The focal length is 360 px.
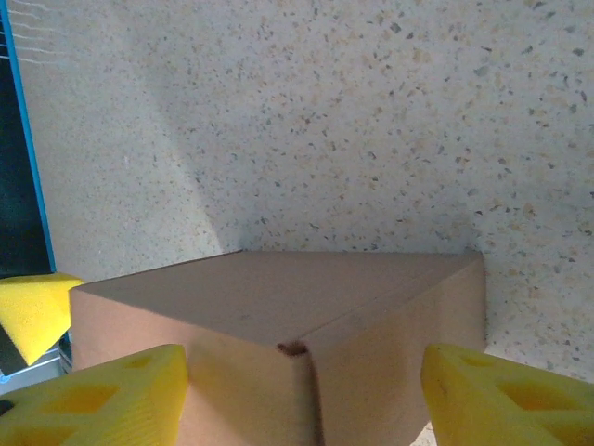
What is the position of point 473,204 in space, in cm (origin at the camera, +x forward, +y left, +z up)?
(13.9, -6.7, 0.8)

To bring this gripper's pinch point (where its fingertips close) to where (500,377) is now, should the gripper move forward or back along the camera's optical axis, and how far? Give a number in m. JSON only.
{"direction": "back", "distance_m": 0.022}

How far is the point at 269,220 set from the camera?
8.62 inches

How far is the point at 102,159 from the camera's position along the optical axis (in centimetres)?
38.1

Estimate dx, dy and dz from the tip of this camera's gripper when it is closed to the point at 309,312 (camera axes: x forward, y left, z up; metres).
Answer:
(0.000, -0.001, 0.013)

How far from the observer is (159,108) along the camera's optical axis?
0.933 feet

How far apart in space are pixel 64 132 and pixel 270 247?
1.249 ft

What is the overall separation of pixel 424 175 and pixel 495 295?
0.054m

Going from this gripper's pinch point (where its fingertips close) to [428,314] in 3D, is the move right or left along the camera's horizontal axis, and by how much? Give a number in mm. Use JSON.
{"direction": "right", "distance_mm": 36}

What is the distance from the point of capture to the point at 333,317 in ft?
0.286

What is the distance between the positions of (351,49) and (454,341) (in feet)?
0.419

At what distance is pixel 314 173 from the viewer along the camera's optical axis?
0.189m

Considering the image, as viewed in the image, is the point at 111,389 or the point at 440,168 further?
the point at 440,168

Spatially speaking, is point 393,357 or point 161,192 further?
point 161,192

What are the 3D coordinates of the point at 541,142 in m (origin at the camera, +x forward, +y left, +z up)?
(0.120, -0.081, 0.028)

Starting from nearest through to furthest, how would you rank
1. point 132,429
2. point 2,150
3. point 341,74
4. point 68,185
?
1. point 132,429
2. point 341,74
3. point 68,185
4. point 2,150

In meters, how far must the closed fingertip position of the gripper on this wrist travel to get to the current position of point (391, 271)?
0.052

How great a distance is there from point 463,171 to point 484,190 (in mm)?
10

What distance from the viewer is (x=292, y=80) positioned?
18.8 cm

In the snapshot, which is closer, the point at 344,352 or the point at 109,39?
the point at 344,352

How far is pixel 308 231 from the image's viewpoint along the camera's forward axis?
199 mm

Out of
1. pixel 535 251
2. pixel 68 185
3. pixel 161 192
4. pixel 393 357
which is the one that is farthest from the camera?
pixel 68 185

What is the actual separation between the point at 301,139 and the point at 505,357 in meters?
0.135

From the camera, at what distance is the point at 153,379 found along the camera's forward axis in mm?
74

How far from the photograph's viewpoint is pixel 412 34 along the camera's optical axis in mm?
143

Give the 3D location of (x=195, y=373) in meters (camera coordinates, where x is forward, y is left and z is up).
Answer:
(0.094, 0.027, -0.038)
